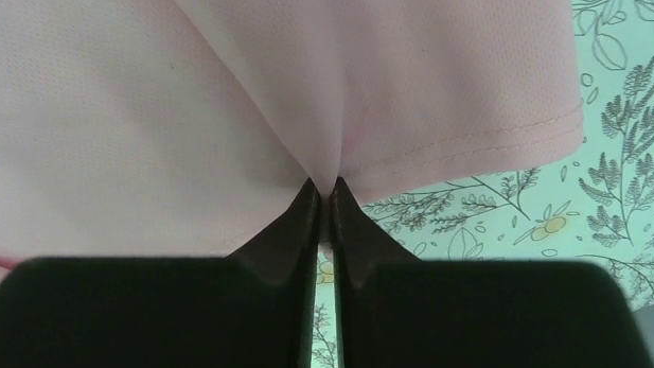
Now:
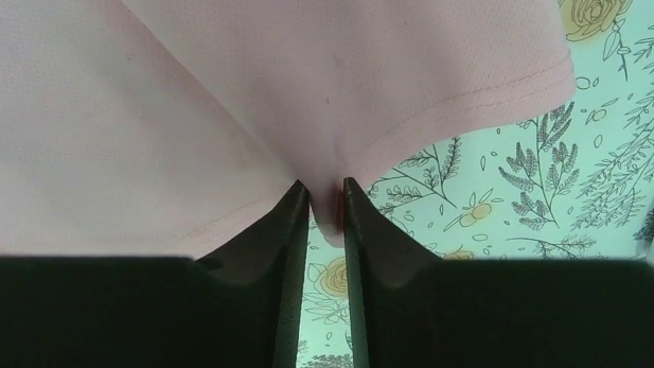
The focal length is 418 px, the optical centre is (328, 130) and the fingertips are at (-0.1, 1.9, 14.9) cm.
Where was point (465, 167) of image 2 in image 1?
[545, 177]
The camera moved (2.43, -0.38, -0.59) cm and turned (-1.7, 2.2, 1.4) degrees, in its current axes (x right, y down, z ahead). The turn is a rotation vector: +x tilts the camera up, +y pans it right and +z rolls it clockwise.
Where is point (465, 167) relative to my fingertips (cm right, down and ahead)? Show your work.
Match in image 1: (545, 177)
Lens distortion: small
Corrected for the turn = (545, 177) rotated by (1.7, -2.2, -1.4) degrees = (525, 159)
Disparity in x = 525 - 465 = 60 px
Pixels from centre = 525 - 328 = 197 px
Depth = (focal length * move right - pixels from centre * move ahead) / disparity = (418 * 2.43 - 197 * (-0.59)) / 60 = (1015.74 - (-116.23)) / 60 = 1131.97 / 60 = 18.9 cm
Right of the camera = (x - centre x) * depth / focal length = (465 - 328) * 18.9 / 418 = 6.2 cm
Down from the camera = (y - centre y) * depth / focal length = (167 - 130) * 18.9 / 418 = 1.7 cm
Offset = (right, down, depth) - fingertips = (6.2, 1.7, 18.9) - (-0.1, 1.9, 14.9) = (6.3, -0.2, 4.0) cm
Between the fingers? no
